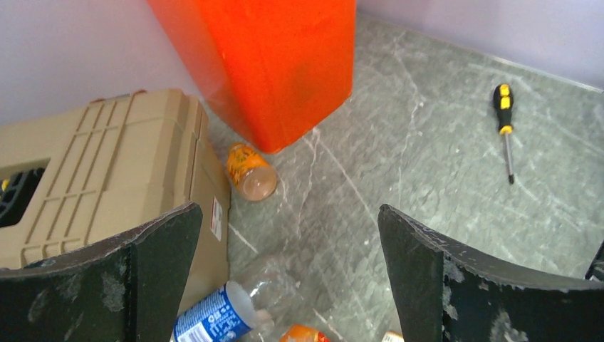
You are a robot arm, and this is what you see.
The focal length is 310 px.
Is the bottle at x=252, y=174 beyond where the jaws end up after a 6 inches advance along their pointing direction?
yes

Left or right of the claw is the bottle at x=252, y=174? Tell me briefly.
Horizontally, the bottle at x=252, y=174 is offset from the gripper to the left.

